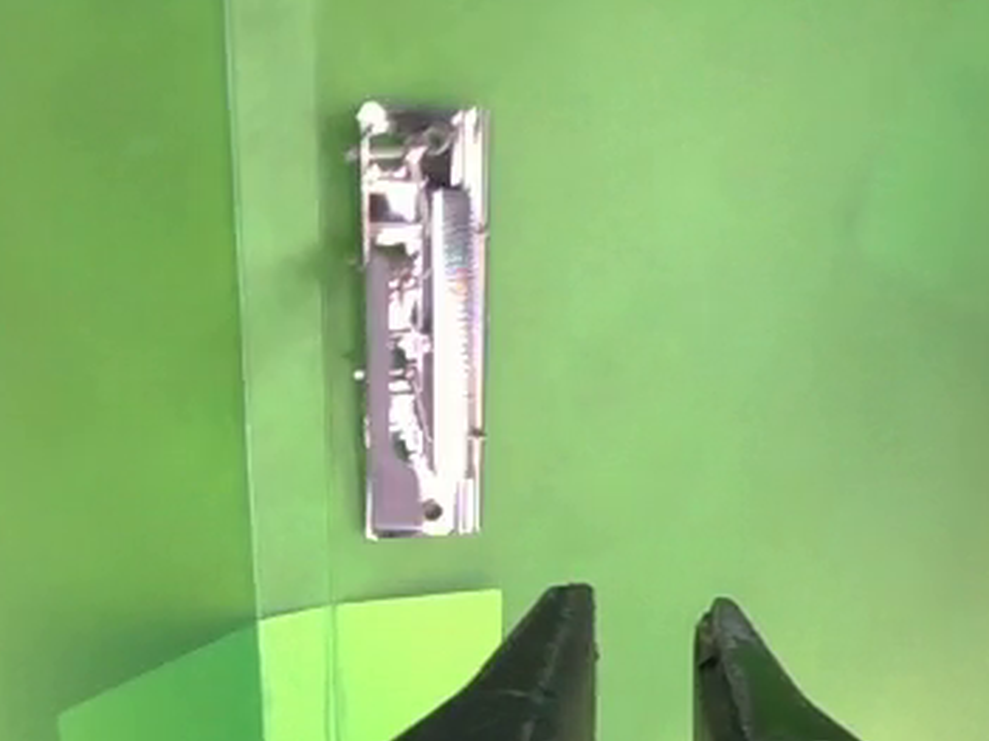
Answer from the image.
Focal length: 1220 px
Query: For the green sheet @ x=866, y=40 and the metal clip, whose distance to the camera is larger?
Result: green sheet
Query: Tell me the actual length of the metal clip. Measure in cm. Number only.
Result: 10.0
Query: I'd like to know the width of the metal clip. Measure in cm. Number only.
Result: 2.7
